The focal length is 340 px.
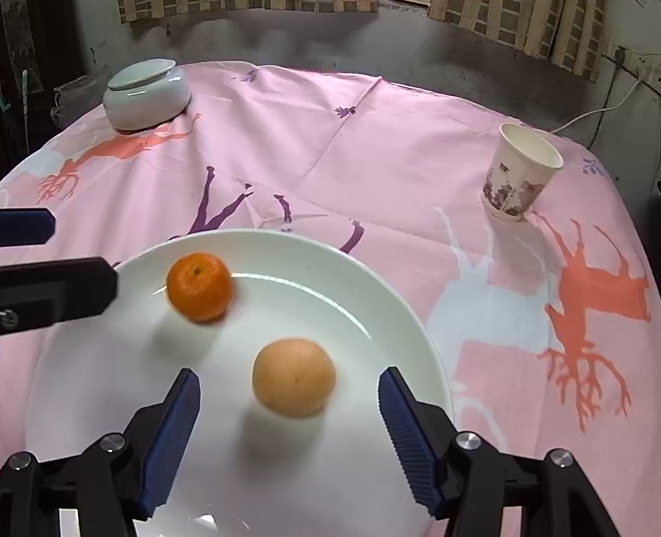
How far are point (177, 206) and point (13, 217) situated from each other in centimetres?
19.8

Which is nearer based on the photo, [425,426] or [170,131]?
[425,426]

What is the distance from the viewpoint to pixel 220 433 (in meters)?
0.17

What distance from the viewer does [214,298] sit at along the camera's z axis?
0.21 metres

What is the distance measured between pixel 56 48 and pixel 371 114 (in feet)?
5.06

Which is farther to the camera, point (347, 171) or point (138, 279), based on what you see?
point (347, 171)

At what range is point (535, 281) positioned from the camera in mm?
262

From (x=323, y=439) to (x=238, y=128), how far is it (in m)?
0.38

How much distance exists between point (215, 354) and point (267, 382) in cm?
5.2

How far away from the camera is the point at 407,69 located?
88.3 cm

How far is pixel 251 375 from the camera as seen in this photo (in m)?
0.18

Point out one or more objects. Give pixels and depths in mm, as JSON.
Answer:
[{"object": "pear", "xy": [294, 378], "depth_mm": 174}, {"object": "plate", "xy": [351, 536], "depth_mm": 139}, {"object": "orange", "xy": [200, 286], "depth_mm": 201}]

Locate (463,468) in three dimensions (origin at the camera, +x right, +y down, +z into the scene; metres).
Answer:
(0.033, 0.046, 0.067)

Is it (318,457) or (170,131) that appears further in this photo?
(170,131)

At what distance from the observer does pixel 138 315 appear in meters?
0.21

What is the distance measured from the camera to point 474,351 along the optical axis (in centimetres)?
22.2

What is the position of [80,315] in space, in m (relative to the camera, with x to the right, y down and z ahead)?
(-0.075, 0.013, 0.083)

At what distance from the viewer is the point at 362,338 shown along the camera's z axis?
213mm
